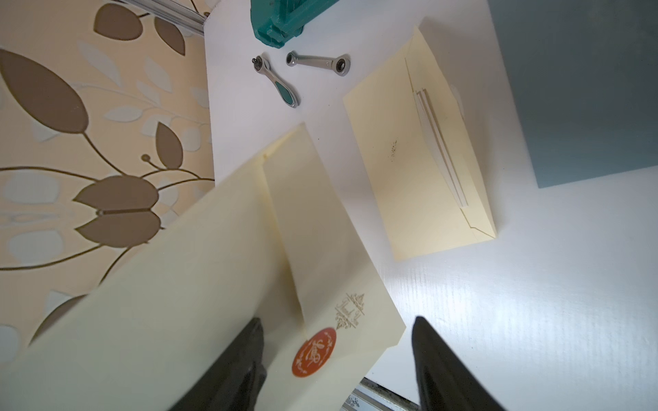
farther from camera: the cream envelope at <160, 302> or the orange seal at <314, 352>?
the orange seal
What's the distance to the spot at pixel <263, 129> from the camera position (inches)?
17.9 in
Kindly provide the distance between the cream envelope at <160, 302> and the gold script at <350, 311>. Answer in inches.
3.7 in
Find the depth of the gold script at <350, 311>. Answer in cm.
13.6 cm
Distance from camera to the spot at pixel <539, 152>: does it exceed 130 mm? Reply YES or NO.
YES
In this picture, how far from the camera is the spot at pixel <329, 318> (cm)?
12.5 cm
